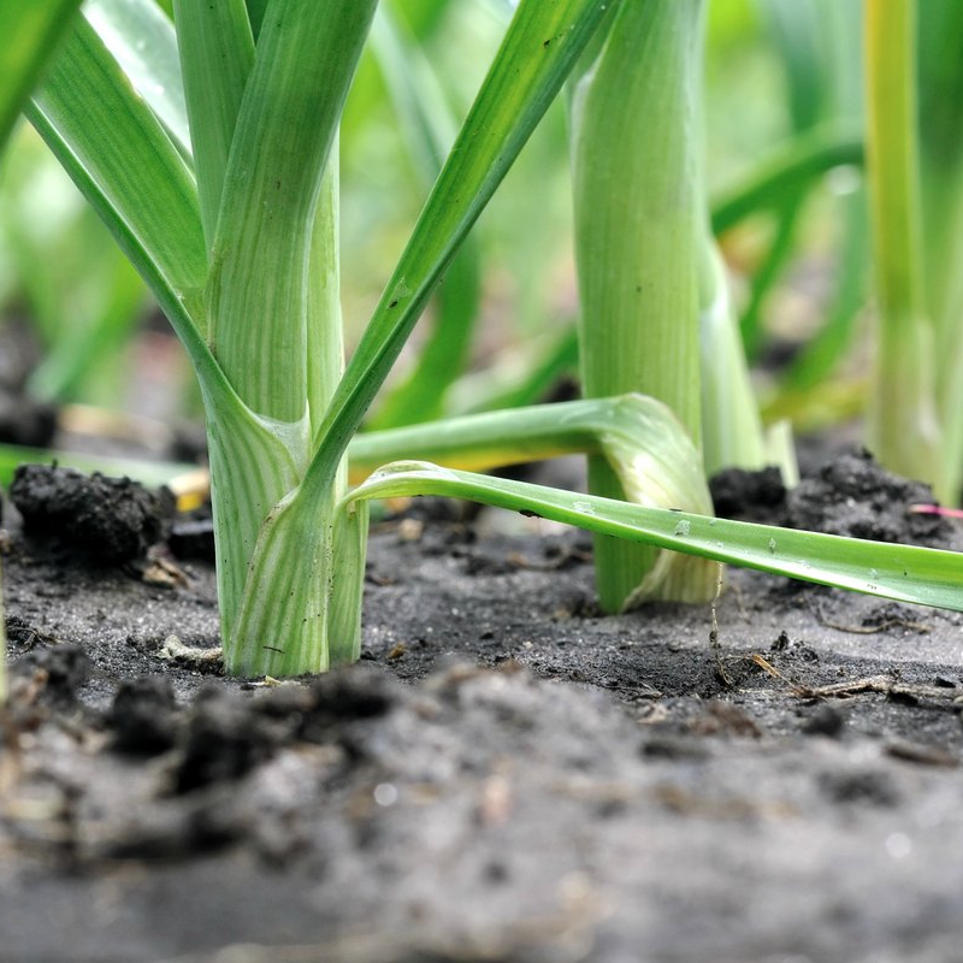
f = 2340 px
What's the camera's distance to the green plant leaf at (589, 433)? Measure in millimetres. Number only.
495

